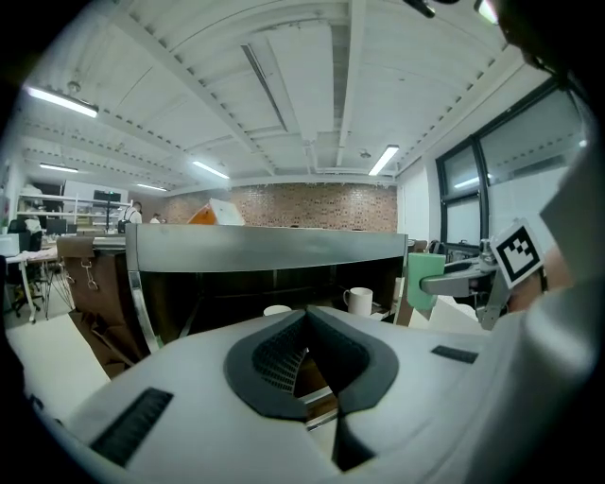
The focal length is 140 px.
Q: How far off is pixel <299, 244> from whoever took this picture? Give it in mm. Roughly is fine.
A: 274
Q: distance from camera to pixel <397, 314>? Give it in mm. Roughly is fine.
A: 470
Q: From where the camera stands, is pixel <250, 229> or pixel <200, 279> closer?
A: pixel <250, 229>
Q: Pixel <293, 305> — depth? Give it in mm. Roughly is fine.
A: 559
